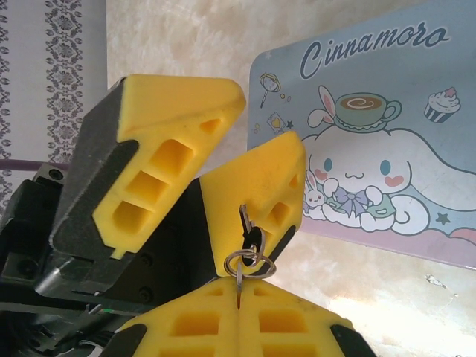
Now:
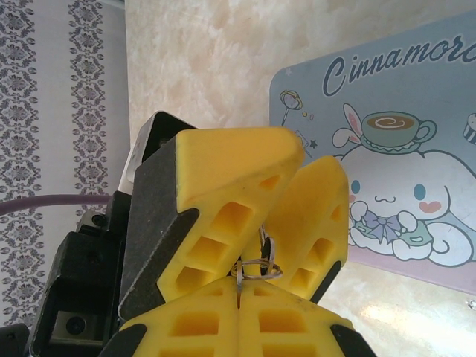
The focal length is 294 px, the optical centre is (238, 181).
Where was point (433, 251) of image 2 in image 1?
[395, 221]
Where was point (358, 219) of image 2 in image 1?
[330, 195]
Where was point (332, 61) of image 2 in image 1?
[310, 45]
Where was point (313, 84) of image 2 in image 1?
[291, 67]
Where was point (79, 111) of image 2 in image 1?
[54, 95]
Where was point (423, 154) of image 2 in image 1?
[389, 132]
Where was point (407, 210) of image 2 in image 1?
[373, 185]
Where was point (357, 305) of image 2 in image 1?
[328, 285]
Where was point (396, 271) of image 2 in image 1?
[363, 242]
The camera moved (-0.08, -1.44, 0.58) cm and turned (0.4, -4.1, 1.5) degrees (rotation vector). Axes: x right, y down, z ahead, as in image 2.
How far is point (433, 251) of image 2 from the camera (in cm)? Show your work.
In image 1: (395, 221)
Lens distortion: small
Corrected for the turn = (395, 221) rotated by (-0.4, 4.1, -1.5) degrees = (424, 220)
Parallax in y = 220 − 251 = -31 px
Pixels from centre = 220 − 181 = 39 px
Depth = (focal length × move down − pixels from centre × move ahead) / parallax = (294 × (-1.44) − 39 × 0.58) / (-31) = (-423.36 − 22.62) / (-31) = -445.98 / (-31) = 14.4 cm
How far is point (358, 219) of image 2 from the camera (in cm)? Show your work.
In image 1: (330, 195)
Lens distortion: small
Corrected for the turn = (330, 195) rotated by (-0.4, 4.1, -1.5) degrees = (354, 195)
Parallax in y = 195 − 219 = -24 px
Pixels from centre = 195 − 181 = 14 px
Depth = (focal length × move down − pixels from centre × move ahead) / parallax = (294 × (-1.44) − 14 × 0.58) / (-24) = (-423.36 − 8.12) / (-24) = -431.48 / (-24) = 18.0 cm
